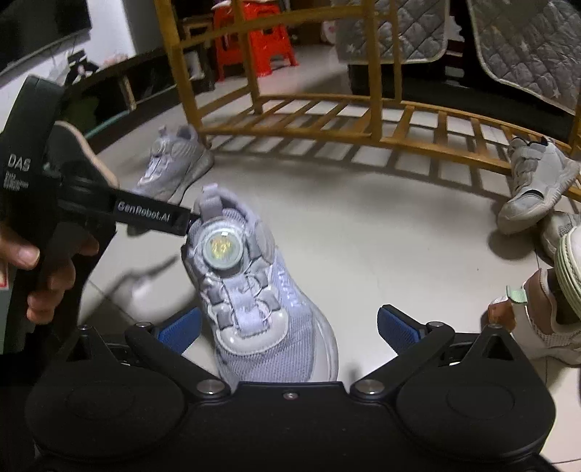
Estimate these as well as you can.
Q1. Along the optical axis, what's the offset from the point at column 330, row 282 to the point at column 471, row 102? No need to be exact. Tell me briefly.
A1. About 22 cm further away.

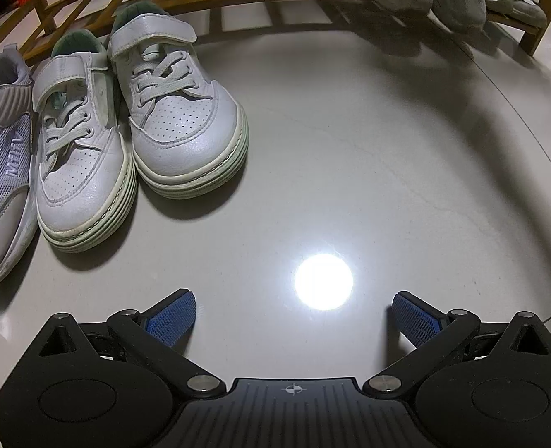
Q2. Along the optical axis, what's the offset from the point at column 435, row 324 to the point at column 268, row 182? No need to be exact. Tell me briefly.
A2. About 10 cm further away.

